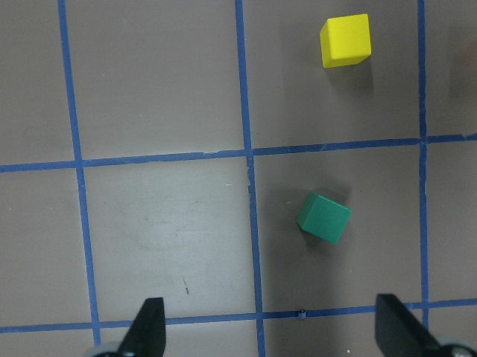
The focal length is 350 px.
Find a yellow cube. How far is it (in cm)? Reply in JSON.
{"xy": [345, 37], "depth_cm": 41.5}
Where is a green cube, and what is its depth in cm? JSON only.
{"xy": [323, 219], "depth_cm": 44.1}
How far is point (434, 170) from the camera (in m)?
0.479
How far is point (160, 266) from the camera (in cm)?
50.1
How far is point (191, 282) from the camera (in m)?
0.504
